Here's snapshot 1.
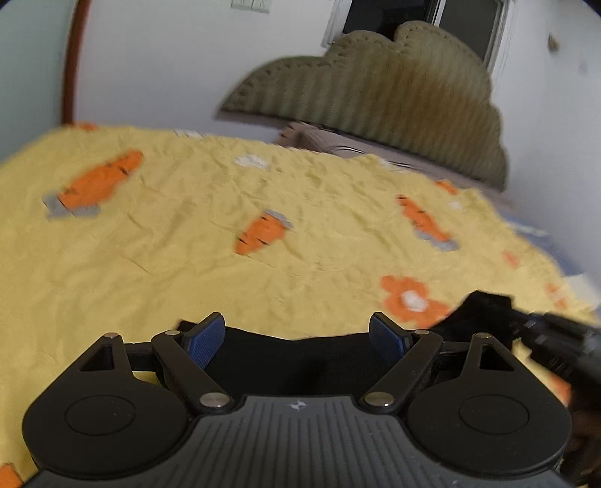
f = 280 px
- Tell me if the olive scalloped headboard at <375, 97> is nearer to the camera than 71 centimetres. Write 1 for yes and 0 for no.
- 0
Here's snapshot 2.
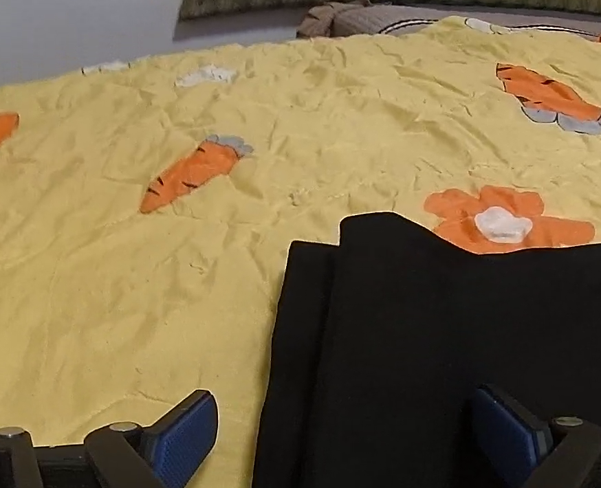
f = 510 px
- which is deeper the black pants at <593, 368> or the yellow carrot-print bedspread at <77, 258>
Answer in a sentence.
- That's the yellow carrot-print bedspread.
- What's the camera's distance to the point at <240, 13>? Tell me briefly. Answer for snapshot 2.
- Looks like 118.3 centimetres.
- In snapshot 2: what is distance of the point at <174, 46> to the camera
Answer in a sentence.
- The depth is 120.2 centimetres.
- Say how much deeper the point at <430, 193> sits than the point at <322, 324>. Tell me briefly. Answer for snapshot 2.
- 11.8 centimetres, approximately.
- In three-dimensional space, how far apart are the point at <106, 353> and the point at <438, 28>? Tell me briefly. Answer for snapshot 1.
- 169.5 centimetres
